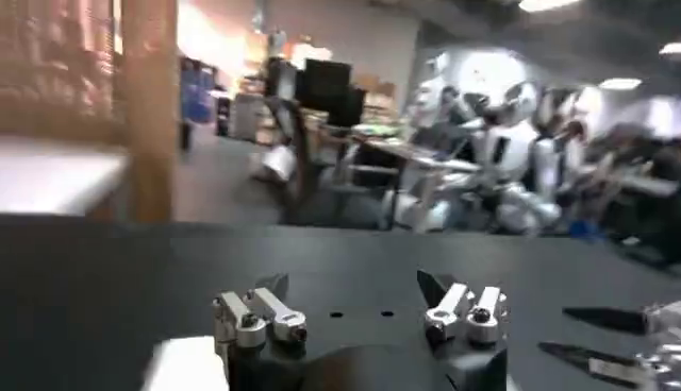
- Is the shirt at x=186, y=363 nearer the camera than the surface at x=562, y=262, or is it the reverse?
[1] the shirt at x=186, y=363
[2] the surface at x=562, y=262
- 1
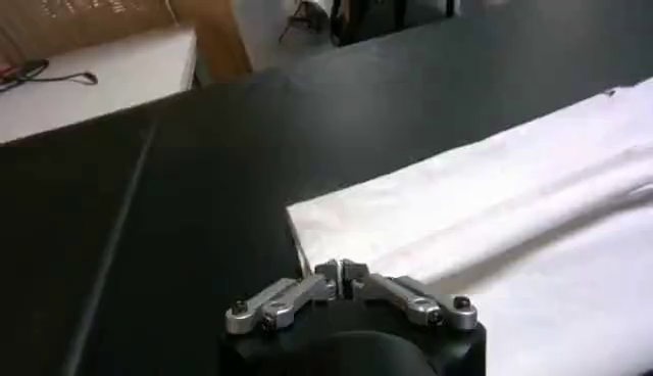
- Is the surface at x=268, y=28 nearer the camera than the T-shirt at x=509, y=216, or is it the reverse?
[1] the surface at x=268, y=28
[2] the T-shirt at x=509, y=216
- 2
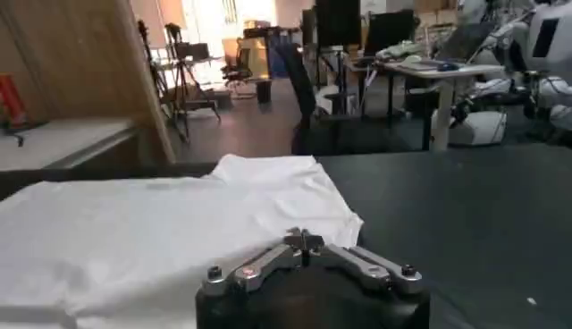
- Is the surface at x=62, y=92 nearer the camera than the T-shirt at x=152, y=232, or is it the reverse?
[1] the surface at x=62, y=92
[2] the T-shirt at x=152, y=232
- 2
